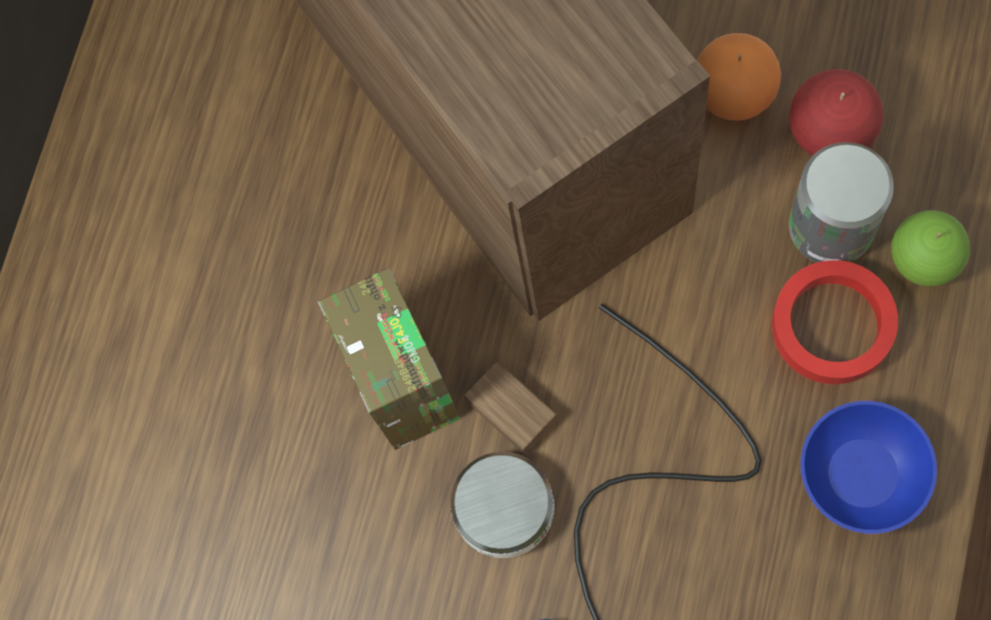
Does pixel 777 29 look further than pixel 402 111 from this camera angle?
Yes

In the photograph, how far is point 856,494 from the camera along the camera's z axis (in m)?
1.361

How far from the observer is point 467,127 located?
1164 mm

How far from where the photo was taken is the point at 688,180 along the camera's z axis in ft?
4.429

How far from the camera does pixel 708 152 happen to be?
4.782 feet

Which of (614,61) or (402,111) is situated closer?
(614,61)

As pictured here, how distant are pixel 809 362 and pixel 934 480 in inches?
5.52

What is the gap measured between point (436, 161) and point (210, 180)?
0.252 metres

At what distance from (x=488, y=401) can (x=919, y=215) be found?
0.393 meters

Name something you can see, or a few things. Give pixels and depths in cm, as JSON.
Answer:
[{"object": "can", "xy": [840, 202], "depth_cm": 132.1}, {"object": "block", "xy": [510, 408], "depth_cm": 138.0}]

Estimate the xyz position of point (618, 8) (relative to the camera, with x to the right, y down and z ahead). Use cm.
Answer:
(8.8, -21.7, 118.1)

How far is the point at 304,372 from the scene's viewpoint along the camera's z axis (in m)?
1.430

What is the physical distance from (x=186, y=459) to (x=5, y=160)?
30.7 centimetres

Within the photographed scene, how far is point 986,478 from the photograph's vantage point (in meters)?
2.277

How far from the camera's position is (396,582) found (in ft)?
4.508

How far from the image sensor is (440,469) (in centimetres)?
139.7

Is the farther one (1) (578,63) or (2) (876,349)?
(2) (876,349)

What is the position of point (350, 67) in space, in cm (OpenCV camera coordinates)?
(-13.0, -21.7, 146.6)
